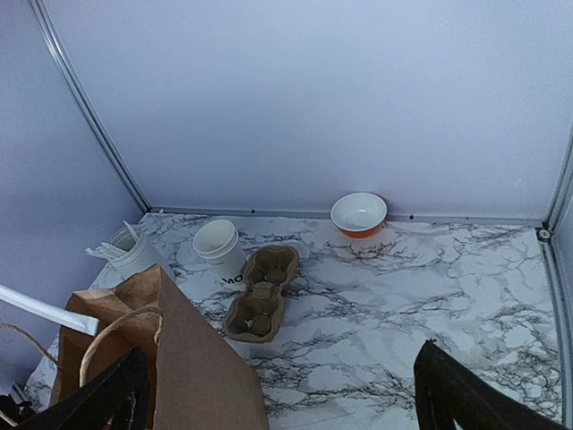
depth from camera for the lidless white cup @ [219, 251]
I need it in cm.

Around 55.1 centimetres.

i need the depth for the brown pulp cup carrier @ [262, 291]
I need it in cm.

Around 55.0 centimetres.

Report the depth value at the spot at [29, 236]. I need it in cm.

Around 65.0 centimetres.

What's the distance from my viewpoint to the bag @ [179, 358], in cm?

Around 23.0 centimetres.

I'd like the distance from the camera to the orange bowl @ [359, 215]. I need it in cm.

Around 65.3 centimetres.

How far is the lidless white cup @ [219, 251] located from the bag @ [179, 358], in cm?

Around 32.7 centimetres.

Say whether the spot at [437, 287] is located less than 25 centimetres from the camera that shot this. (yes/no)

No.

